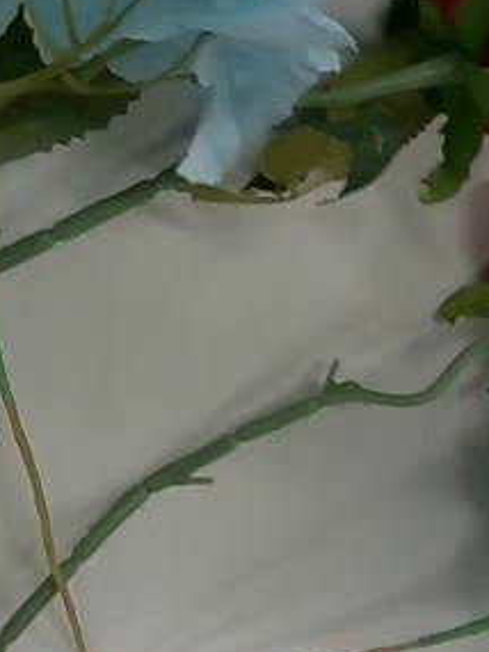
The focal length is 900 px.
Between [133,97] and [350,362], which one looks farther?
[350,362]

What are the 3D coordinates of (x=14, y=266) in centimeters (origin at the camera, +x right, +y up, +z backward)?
(-6.3, 1.6, -24.1)

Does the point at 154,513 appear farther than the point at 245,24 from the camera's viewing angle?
Yes

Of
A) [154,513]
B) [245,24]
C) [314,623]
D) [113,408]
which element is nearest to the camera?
[245,24]

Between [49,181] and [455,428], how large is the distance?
21.1 cm

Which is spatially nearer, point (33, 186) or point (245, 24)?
point (245, 24)

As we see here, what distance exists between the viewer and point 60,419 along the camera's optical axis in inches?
10.70

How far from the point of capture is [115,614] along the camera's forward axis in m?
0.322

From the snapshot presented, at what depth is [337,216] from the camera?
0.294 meters

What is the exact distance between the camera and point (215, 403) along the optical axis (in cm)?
30.2

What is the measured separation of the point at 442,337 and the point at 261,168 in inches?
5.60

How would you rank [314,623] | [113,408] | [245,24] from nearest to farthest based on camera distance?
[245,24]
[113,408]
[314,623]

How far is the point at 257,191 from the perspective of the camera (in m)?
0.248

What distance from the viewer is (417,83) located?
0.790 ft

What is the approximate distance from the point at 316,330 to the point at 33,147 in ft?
0.424

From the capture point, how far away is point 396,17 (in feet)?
0.874

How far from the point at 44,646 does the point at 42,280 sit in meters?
0.139

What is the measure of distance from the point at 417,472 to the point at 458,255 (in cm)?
9.5

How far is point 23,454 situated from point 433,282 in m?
0.158

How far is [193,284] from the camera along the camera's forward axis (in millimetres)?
275

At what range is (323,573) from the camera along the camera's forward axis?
37.4 cm

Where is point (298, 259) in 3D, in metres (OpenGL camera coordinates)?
(0.017, 0.022, -0.293)

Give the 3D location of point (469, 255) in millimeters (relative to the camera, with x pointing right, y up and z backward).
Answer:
(80, 26, -335)
